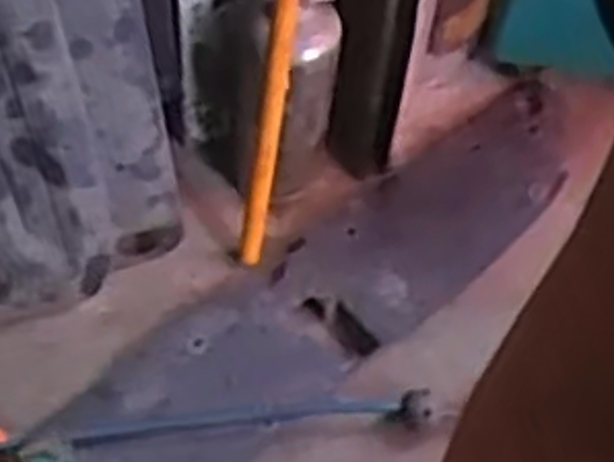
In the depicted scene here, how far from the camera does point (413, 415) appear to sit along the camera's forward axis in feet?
4.784

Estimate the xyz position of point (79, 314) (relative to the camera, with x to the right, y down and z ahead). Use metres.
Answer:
(-0.287, 0.105, 1.530)

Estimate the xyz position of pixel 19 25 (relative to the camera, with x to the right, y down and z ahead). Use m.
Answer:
(-0.279, -0.199, 1.172)

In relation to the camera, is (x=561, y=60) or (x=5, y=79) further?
(x=561, y=60)

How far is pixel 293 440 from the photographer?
145.0 cm

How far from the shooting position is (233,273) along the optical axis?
1.590 m

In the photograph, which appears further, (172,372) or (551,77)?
(551,77)

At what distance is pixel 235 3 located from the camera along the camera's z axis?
52.99 inches

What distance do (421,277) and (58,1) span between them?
61.2cm

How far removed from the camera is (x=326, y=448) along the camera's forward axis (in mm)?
1446

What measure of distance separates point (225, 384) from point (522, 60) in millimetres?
654

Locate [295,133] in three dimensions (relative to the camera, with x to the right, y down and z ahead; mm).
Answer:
(-14, -122, 1512)

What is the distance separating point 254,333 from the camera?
1.475m

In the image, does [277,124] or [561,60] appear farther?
[561,60]

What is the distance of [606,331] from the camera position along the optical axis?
1.133 feet

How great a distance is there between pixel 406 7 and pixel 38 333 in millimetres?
608

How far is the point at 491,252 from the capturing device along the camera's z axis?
1583 mm

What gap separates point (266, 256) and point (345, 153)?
0.594 ft

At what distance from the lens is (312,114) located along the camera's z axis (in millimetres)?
1492

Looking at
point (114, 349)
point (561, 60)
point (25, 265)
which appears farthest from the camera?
point (561, 60)

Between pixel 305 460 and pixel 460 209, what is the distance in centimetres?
39.4

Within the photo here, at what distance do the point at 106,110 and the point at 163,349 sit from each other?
0.315 meters

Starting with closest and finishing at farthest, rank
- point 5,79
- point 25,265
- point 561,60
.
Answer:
point 5,79 → point 25,265 → point 561,60
